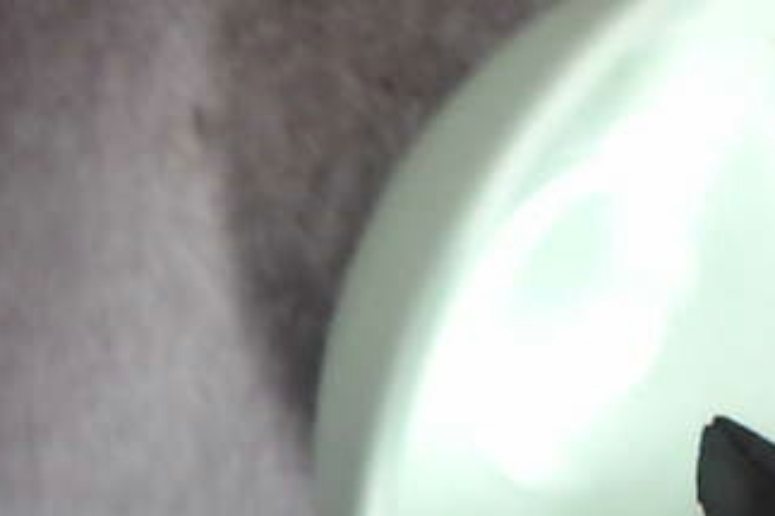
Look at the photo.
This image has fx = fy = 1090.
Input: My fingers vs the bowl at (718, 334): how far apart, left to right?
Output: 2.7 in to the right
Input: Report the distance the bowl at (718, 334) lies ahead of the fingertips along the gripper's heading.
Output: 2.2 in
